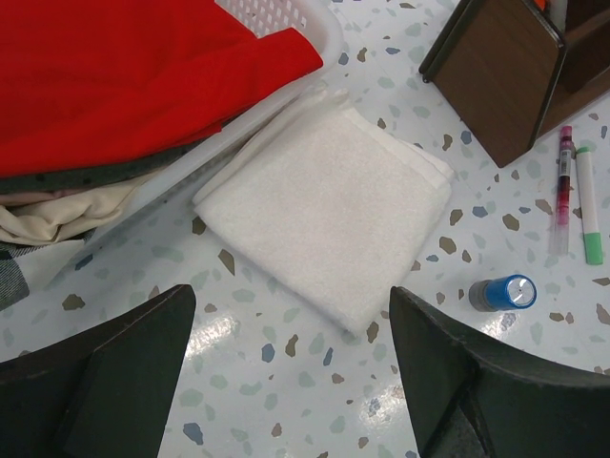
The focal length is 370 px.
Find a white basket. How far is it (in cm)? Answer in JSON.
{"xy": [263, 16], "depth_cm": 34.2}
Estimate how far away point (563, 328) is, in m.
0.345
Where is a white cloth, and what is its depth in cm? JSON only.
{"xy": [334, 204], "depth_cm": 33.2}
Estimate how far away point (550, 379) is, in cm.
6.1
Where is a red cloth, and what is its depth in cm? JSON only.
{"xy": [111, 81], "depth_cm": 25.3}
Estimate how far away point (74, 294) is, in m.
0.334
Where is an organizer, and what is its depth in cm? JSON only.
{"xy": [513, 75], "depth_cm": 30.7}
